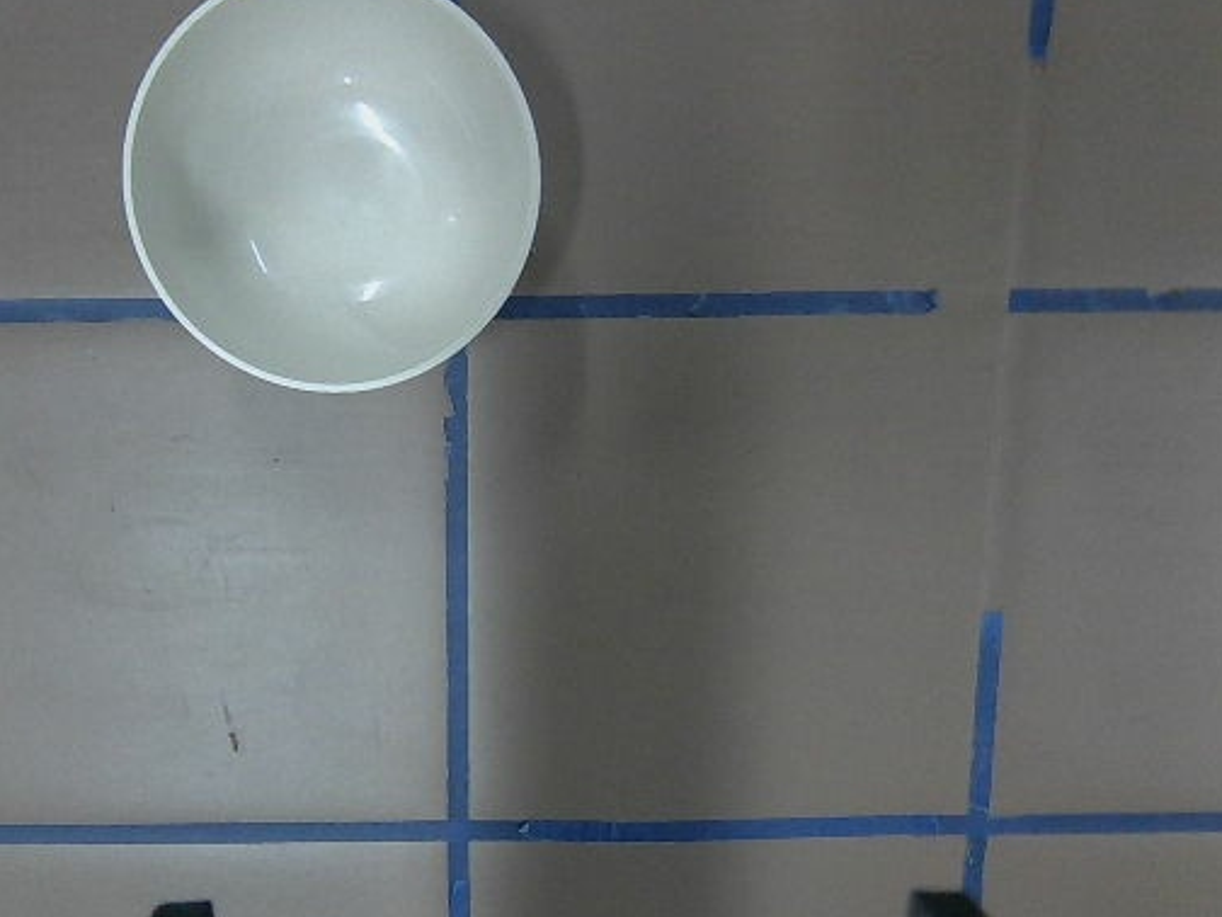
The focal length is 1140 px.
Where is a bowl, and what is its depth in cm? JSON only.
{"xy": [333, 161], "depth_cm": 47.3}
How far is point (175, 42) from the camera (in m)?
0.416
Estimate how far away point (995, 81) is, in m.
0.460
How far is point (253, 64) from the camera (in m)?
0.444
